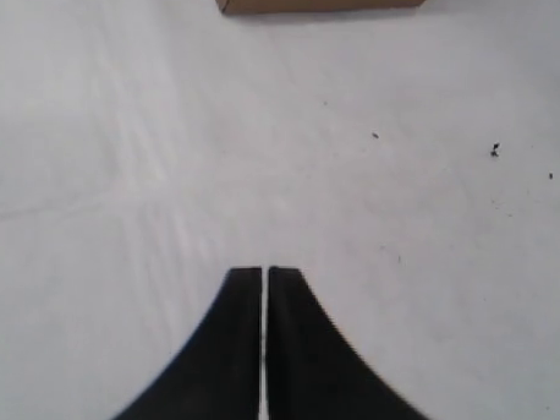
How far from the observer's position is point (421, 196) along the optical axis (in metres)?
0.340

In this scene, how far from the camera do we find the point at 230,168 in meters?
0.303

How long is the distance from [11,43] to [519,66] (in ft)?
1.065

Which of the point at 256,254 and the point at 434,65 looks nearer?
the point at 256,254

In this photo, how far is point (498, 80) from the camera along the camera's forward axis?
405 mm

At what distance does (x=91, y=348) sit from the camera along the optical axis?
0.810ft

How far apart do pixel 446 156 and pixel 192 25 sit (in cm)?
16.7

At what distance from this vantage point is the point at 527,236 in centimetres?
35.5

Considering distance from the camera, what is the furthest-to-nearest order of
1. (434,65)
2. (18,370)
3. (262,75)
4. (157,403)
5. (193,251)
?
(434,65), (262,75), (193,251), (18,370), (157,403)

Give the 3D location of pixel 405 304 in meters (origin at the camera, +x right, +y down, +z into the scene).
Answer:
(0.062, 0.046, 0.308)

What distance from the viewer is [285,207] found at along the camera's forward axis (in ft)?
1.002

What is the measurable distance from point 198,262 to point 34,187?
7.9 centimetres

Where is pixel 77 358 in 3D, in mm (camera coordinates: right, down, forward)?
(-80, 58, 244)

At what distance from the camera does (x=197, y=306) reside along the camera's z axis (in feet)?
0.883

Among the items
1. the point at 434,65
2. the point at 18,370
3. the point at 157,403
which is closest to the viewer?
the point at 157,403

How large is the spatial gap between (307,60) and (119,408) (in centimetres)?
21.1

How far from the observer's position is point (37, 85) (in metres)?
0.283

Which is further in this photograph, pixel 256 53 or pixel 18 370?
pixel 256 53

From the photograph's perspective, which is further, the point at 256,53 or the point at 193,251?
the point at 256,53

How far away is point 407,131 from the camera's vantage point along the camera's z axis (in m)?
0.357

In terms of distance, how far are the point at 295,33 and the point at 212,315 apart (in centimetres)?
28.5

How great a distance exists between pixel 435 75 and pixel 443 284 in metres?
0.141

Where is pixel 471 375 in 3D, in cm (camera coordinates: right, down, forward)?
(9.2, 7.9, 30.6)
